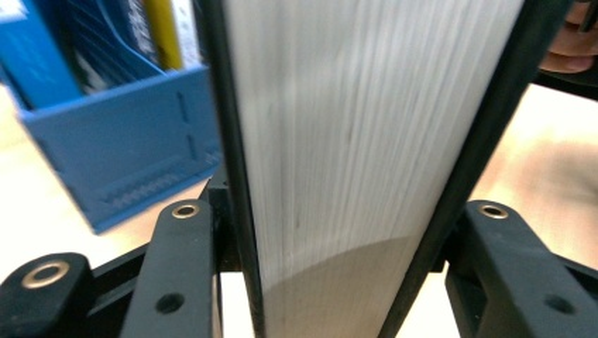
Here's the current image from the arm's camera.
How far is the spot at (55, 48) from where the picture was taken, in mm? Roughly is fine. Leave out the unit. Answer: 198
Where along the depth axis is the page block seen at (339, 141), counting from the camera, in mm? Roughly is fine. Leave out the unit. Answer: 53
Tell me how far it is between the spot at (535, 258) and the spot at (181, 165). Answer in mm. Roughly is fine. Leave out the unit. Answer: 228
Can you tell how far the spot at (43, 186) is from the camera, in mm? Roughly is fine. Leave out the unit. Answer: 248
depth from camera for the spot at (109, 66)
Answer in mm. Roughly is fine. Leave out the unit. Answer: 318
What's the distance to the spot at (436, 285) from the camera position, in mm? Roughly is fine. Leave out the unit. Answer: 198
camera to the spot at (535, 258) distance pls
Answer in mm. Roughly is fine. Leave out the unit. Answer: 60
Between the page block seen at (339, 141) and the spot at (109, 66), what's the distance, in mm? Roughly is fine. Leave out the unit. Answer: 351
